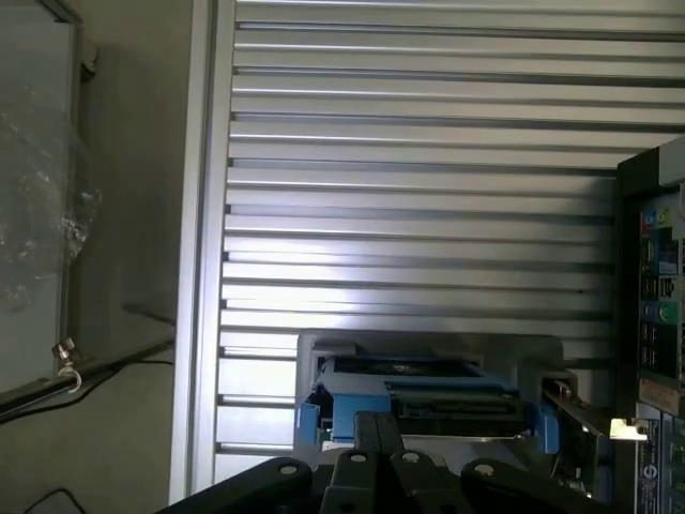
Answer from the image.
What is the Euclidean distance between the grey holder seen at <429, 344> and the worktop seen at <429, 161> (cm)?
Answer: They're about 15.2 cm apart.
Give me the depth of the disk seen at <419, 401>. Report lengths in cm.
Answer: About 19.4 cm from the camera.
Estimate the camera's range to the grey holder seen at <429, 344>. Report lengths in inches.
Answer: Its depth is about 13.5 in.
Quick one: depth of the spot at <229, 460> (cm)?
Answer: The camera is 34.5 cm from the spot at <229, 460>.
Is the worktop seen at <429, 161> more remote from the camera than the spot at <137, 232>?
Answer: no
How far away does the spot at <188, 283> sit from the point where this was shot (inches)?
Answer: I'd say 13.9 in.
